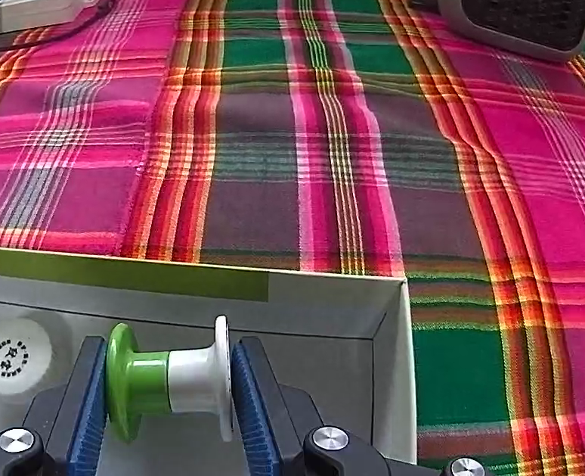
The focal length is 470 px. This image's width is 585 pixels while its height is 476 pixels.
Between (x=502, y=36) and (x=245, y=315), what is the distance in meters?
0.259

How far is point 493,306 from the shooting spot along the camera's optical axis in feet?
0.537

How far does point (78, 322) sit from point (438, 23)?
30.1 cm

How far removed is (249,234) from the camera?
17.6 centimetres

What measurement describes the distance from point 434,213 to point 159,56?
179mm

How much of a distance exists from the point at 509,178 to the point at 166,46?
8.18 inches

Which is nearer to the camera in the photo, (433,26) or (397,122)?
(397,122)

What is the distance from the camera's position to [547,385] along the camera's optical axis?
144 mm

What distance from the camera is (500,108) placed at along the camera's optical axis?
0.788ft

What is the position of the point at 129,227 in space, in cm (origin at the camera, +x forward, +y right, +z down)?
(17.4, -6.3, -0.4)

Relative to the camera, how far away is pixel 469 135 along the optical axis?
222 mm

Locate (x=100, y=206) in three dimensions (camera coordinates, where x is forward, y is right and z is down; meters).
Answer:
(0.180, -0.079, -0.013)

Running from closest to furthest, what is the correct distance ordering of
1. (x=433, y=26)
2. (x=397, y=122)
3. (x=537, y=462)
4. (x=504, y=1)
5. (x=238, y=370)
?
1. (x=238, y=370)
2. (x=537, y=462)
3. (x=397, y=122)
4. (x=504, y=1)
5. (x=433, y=26)

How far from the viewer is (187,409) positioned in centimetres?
10.7

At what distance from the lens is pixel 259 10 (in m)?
0.296

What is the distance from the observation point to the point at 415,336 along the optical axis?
155 millimetres

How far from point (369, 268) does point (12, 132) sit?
189 mm

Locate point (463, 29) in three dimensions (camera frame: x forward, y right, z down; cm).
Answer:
(28.2, 12.5, -13.6)

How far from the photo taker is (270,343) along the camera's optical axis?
0.146 metres

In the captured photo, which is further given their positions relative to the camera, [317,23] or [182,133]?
[317,23]

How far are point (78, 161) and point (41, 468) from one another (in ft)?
0.530

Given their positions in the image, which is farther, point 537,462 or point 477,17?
point 477,17

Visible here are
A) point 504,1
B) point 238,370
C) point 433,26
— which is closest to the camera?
point 238,370
